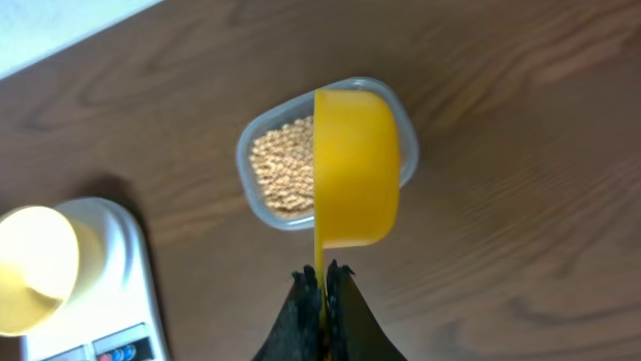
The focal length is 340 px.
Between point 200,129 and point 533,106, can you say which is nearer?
point 533,106

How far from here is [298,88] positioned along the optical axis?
40.9 cm

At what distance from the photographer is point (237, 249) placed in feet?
1.213

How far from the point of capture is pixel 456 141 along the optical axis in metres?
0.361

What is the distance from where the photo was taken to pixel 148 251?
38.6 cm

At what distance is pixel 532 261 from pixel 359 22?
0.330 m

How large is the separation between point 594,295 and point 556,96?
0.198 m

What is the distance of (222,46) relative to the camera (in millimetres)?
445

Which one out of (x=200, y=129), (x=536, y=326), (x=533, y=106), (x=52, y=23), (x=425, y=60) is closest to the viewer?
(x=536, y=326)

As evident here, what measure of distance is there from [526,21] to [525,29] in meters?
0.011

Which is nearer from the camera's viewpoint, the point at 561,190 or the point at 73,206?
the point at 561,190

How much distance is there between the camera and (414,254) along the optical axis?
1.112 feet

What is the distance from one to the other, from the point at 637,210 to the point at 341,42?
0.348m

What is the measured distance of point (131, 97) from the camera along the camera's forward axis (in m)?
0.447

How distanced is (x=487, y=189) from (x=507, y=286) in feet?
0.307

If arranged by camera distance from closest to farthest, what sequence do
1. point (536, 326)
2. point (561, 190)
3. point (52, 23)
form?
point (536, 326)
point (561, 190)
point (52, 23)

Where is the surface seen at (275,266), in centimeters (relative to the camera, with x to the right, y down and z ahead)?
(-4.8, 9.2, 35.8)

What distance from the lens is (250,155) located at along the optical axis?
1.070ft

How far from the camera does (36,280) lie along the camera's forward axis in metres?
0.347

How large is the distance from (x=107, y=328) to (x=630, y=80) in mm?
602

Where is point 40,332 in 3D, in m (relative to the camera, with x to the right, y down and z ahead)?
(-0.305, 0.166, 0.357)

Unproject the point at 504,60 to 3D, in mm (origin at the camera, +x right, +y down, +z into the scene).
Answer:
(205, -134, 375)
